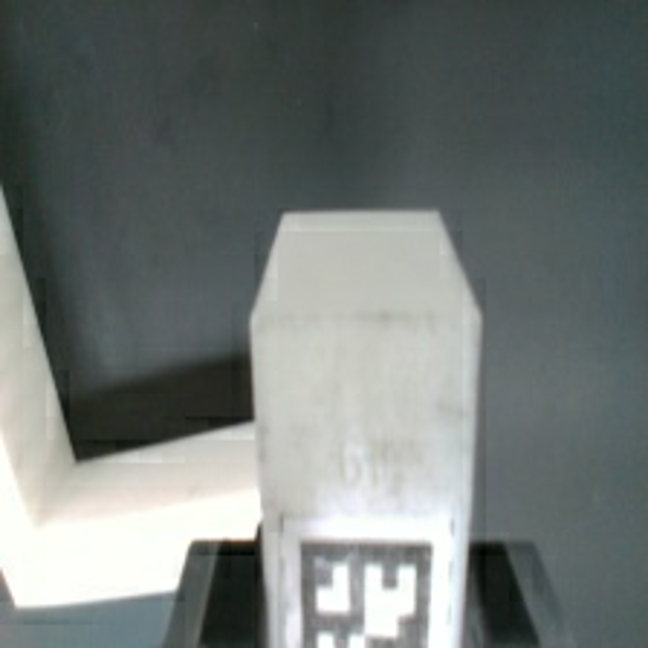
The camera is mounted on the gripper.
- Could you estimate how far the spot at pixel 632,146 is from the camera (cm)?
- About 15.2 centimeters
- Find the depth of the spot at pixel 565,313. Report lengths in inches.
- About 6.6 inches
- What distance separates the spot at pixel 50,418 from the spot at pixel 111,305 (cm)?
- About 4.1 centimeters
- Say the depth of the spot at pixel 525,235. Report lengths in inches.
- About 6.4 inches
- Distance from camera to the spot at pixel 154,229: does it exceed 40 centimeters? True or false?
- False
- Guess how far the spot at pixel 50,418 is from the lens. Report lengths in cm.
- About 19.7 centimeters
